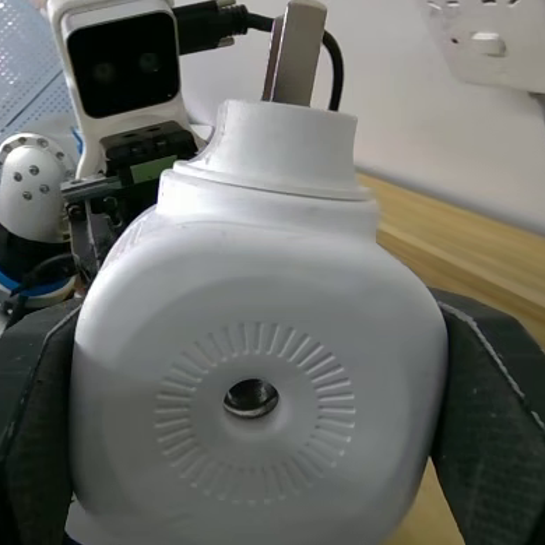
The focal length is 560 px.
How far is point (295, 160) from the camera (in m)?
0.081
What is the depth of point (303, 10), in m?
0.089
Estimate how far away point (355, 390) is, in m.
0.079
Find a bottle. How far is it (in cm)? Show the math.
Location: (260, 352)
Opposite edges: (79, 315), (445, 361)
Size in pixels = √((445 - 79)² + (361 - 315)²) = 369 px
Real size ≈ 5.4 cm
Depth = focal length × real size / size in pixels = 560 × 5.4 / 369 = 8.2 cm
